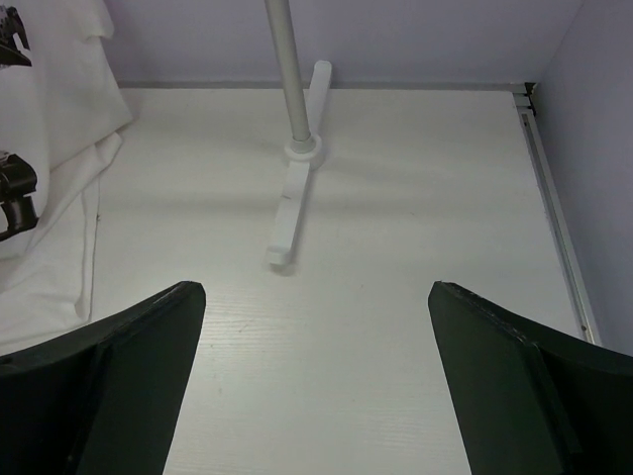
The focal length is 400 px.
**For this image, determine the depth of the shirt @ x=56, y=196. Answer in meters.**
0.565 m

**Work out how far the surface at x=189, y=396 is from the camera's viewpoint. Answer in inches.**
16.9 in

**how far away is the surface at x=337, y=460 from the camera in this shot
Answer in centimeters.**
39.6 cm

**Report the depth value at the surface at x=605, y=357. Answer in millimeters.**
75 mm

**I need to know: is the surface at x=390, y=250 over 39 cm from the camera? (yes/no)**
yes

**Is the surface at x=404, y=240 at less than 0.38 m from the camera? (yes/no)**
no

